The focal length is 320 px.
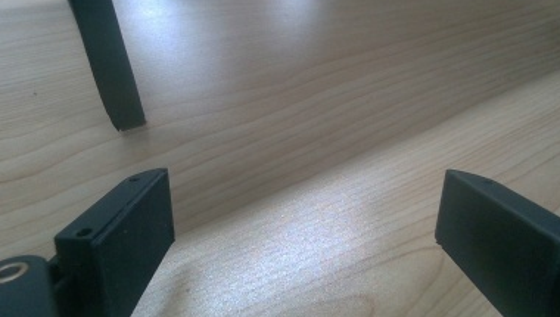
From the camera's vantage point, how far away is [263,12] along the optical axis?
25.0cm

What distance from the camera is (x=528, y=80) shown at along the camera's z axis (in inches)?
8.66

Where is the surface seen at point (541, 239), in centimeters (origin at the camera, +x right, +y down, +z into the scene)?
(5.1, 1.6, 6.2)

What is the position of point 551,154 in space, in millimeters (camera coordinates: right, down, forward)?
(147, -2, 173)

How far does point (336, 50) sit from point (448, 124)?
89 millimetres

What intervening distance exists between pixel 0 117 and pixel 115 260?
14.3cm

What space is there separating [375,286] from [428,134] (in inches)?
3.72

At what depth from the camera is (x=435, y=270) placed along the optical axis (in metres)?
0.124

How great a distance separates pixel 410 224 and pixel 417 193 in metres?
0.018

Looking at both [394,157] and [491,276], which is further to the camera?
[394,157]

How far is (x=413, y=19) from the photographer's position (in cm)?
26.6

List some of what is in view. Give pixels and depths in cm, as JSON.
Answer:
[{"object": "black table leg", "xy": [108, 59], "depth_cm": 12.4}]

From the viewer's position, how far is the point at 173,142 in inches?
6.09

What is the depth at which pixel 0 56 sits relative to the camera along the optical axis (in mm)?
186

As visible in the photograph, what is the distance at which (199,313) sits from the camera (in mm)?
106

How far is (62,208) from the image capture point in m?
0.126

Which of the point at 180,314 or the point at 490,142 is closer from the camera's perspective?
the point at 180,314

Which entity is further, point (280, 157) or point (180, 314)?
point (280, 157)
